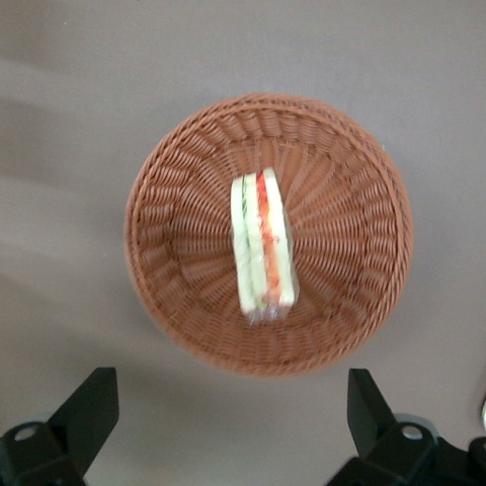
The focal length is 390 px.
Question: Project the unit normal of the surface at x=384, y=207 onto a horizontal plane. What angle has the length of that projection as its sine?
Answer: 65 degrees

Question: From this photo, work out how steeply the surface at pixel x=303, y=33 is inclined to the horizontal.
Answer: 0 degrees

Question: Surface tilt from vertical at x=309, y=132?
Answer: 32 degrees

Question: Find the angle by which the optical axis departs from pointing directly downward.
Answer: 12 degrees

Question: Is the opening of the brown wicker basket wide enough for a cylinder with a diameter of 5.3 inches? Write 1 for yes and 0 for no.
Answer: 1

